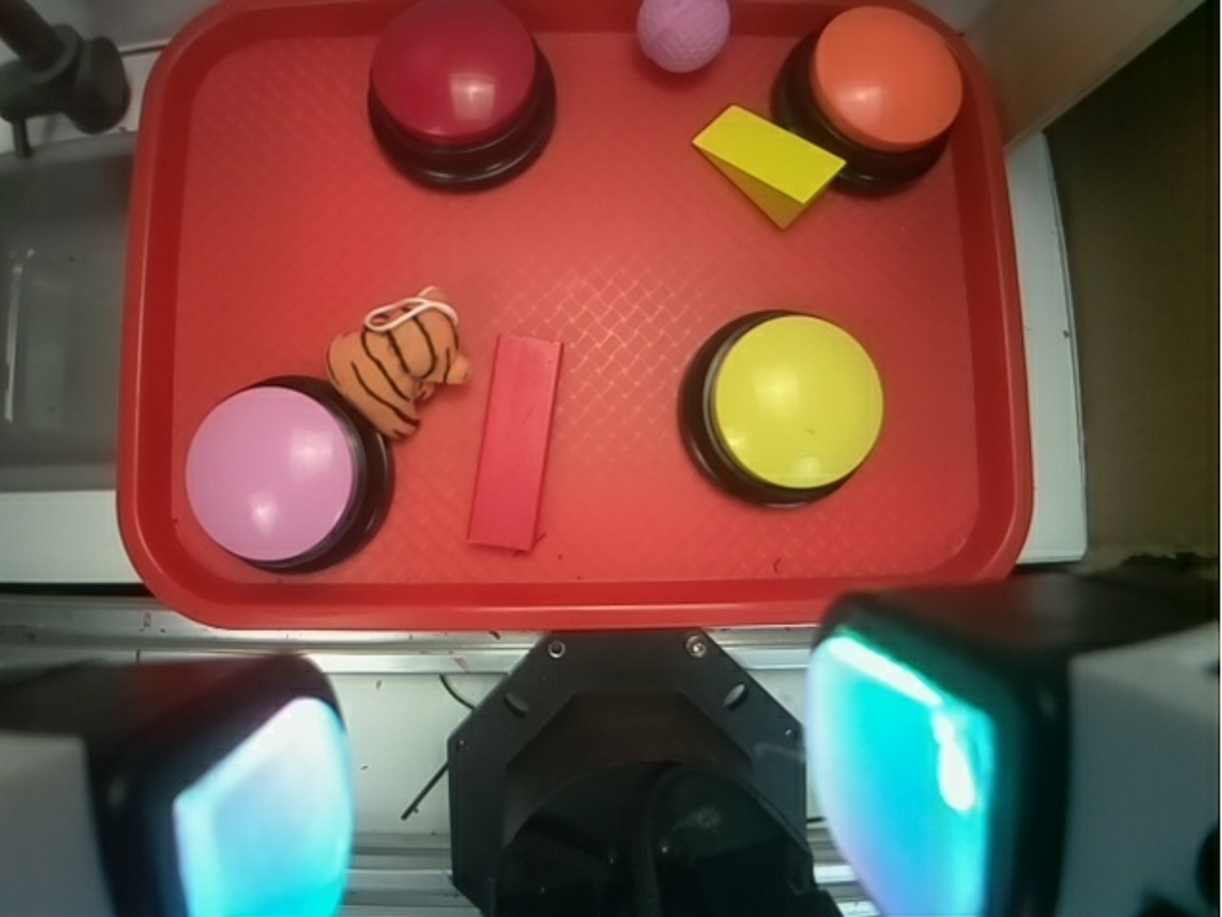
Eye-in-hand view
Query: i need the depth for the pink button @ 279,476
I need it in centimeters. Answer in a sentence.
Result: The z-distance from the camera to the pink button @ 279,476 is 25.9 cm.
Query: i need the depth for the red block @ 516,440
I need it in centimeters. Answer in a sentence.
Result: The z-distance from the camera to the red block @ 516,440 is 28.3 cm.
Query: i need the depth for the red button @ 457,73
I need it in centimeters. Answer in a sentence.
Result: The z-distance from the camera to the red button @ 457,73 is 27.0 cm.
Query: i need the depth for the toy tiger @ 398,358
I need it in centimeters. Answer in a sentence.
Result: The z-distance from the camera to the toy tiger @ 398,358 is 27.4 cm.
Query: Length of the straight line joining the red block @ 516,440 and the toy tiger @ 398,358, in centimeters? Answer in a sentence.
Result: As the crow flies, the red block @ 516,440 to the toy tiger @ 398,358 is 6.3 cm.
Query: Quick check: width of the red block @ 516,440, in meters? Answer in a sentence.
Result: The red block @ 516,440 is approximately 0.028 m in width.
